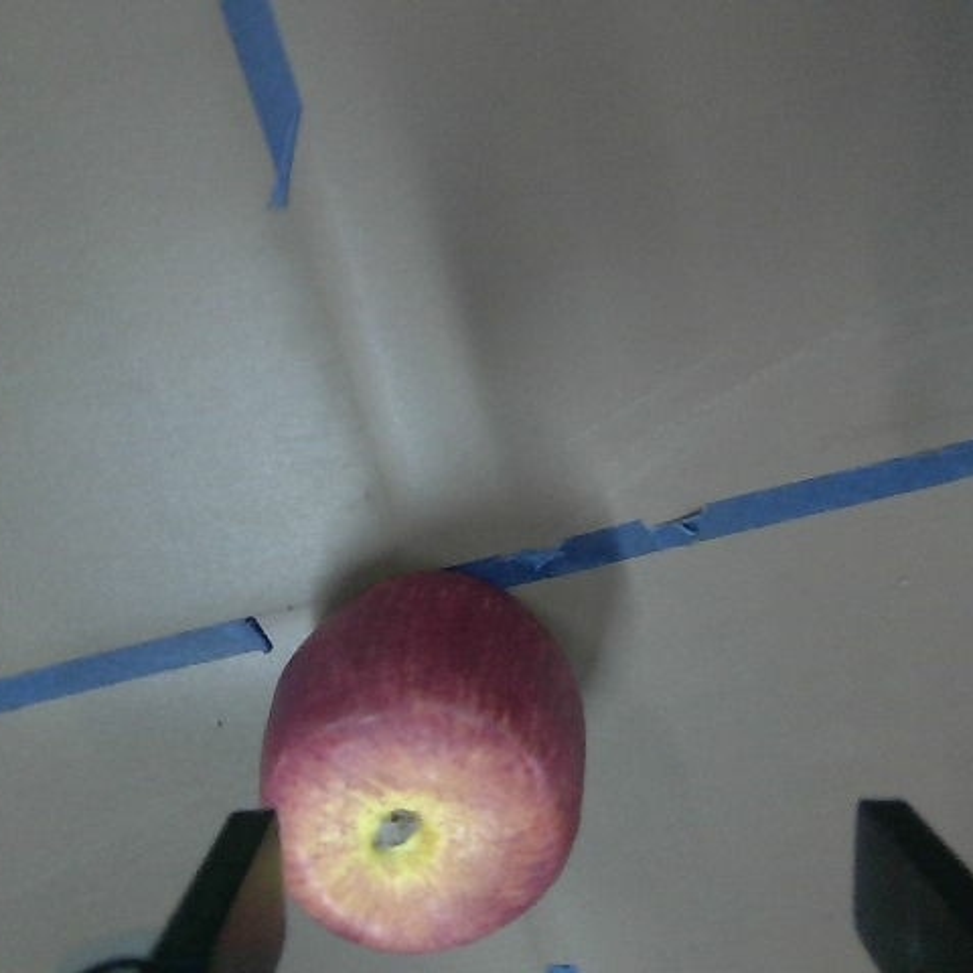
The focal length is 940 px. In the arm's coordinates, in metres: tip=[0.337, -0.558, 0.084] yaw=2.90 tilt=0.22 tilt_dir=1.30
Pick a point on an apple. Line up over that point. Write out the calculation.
Apple: pixel (422, 744)
Going straight down, the gripper lands at: (551, 707)
Offset right in the image ≈ -0.026 m
Offset up in the image ≈ 0.001 m
Image right, in the arm's axes = (cos(yaw), sin(yaw)) = (cos(2.90), sin(2.90)) = (-0.971, 0.239)
Image up, in the arm's axes = (-sin(yaw), cos(yaw)) = (-0.239, -0.971)
Move = offset right * image right + offset up * image up = -0.026 * (-0.971, 0.239) + 0.001 * (-0.239, -0.971) = (0.025, -0.007) m
Goal = tip + move = (0.337, -0.558) + (0.025, -0.007) = (0.362, -0.565) m
Length of the move = sqrt(0.025^2 + (-0.007)^2) = 0.026 m
Already lined up (within 0.02 m)? 0.026 >= 0.02, so no
